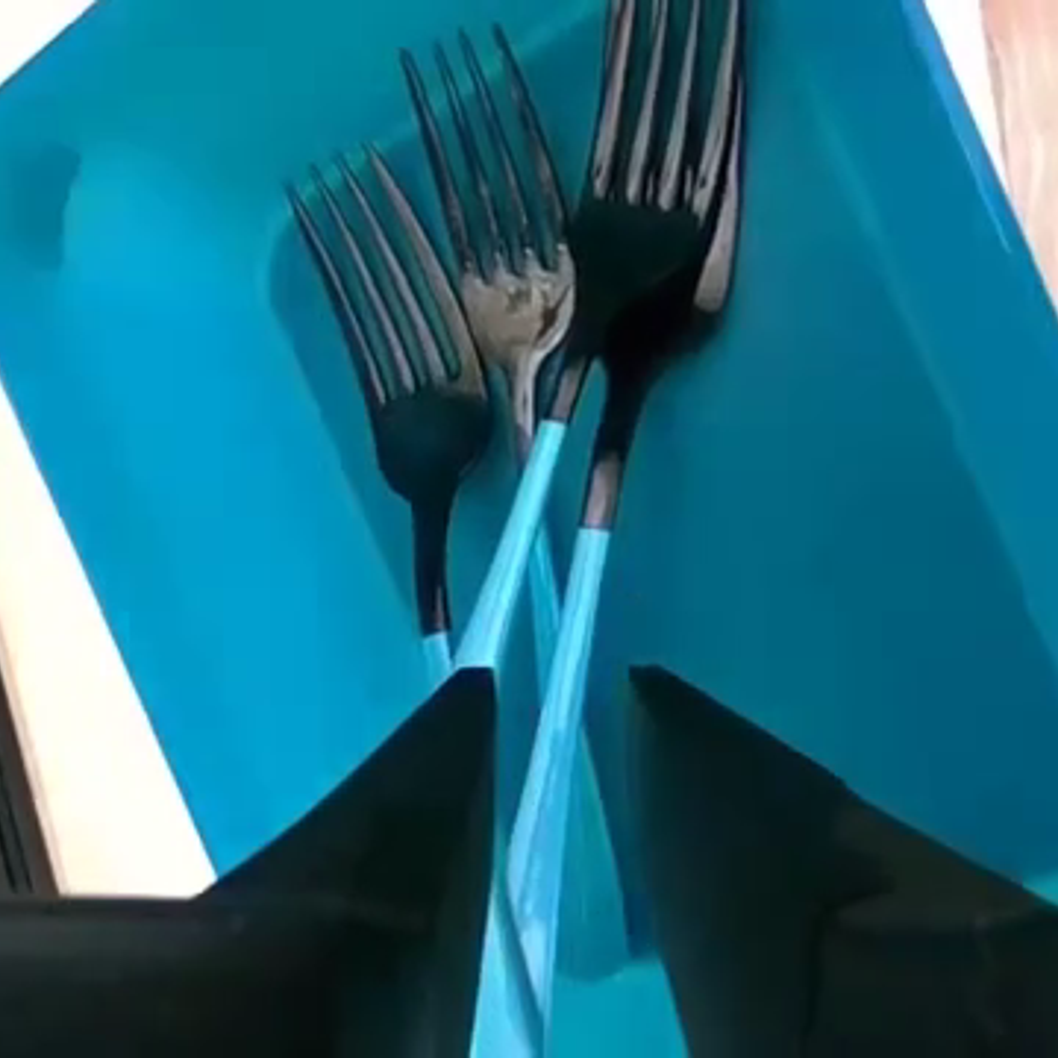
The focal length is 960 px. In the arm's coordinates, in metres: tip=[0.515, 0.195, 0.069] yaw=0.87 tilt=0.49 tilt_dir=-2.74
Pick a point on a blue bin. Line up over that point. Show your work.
Blue bin: at (886, 568)
Spot straight below the gripper: (689, 598)
Gap right in the picture: about 0.033 m
Gap up in the picture: about 0.007 m
Picture right, in the arm's axes = (cos(yaw), sin(yaw)) = (cos(0.87), sin(0.87)) = (0.645, 0.764)
Picture up, in the arm's axes = (-sin(yaw), cos(yaw)) = (-0.764, 0.645)
Move = gap right * picture right + gap up * picture up = 0.033 * (0.645, 0.764) + 0.007 * (-0.764, 0.645) = (0.016, 0.030) m
Target = tip + move = (0.515, 0.195) + (0.016, 0.030) = (0.531, 0.225) m
Length of the move = sqrt(0.016^2 + 0.030^2) = 0.034 m
Already lined up (within 0.02 m)? 0.034 >= 0.02, so no
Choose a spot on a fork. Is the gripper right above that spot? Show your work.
Fork: at (409, 342)
Spot straight below the gripper: (689, 598)
Gap right in the picture: about -0.052 m
Gap up in the picture: about 0.046 m
Picture right, in the arm's axes = (cos(yaw), sin(yaw)) = (cos(0.87), sin(0.87)) = (0.645, 0.764)
Picture up, in the arm's axes = (-sin(yaw), cos(yaw)) = (-0.764, 0.645)
Move = gap right * picture right + gap up * picture up = -0.052 * (0.645, 0.764) + 0.046 * (-0.764, 0.645) = (-0.069, -0.010) m
Target = tip + move = (0.515, 0.195) + (-0.069, -0.010) = (0.446, 0.185) m
Length of the move = sqrt((-0.069)^2 + (-0.010)^2) = 0.070 m
Lined up (within 0.02 m)? 0.070 >= 0.02, so no
